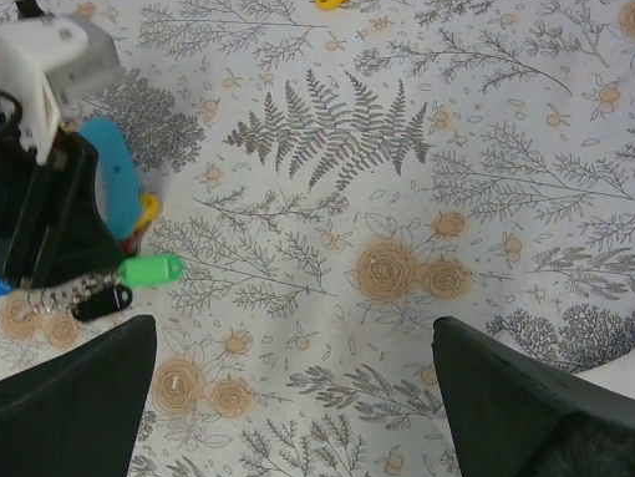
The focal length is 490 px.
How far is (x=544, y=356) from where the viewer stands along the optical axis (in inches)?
12.48

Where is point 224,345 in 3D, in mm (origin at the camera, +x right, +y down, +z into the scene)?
(-67, 77, 346)

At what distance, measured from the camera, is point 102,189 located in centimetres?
37.2

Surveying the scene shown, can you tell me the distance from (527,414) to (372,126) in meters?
0.308

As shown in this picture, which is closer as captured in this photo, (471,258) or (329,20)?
(471,258)

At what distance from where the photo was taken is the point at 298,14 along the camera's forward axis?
1.342 feet

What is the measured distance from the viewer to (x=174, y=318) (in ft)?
1.167

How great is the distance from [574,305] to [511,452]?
263 mm

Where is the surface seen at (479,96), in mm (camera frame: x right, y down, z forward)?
(119, -104, 370)

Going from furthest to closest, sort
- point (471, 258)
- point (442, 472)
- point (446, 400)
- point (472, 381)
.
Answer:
point (471, 258) → point (442, 472) → point (446, 400) → point (472, 381)

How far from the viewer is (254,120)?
1.277 feet

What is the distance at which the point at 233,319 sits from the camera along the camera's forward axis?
350 millimetres

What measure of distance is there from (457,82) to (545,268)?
151 millimetres

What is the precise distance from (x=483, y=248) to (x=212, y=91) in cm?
24.5

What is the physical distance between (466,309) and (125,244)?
0.259 meters

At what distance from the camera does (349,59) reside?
15.43 inches

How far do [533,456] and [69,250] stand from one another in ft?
0.967

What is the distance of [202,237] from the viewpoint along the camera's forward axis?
1.212ft

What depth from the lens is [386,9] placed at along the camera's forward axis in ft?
1.310

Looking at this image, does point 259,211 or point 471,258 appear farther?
point 259,211

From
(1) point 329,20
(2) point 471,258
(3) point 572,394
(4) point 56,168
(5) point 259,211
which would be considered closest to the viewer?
(3) point 572,394

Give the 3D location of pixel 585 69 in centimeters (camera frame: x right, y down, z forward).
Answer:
(19.3, -12.2, 36.4)

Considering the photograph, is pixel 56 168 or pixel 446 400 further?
pixel 56 168
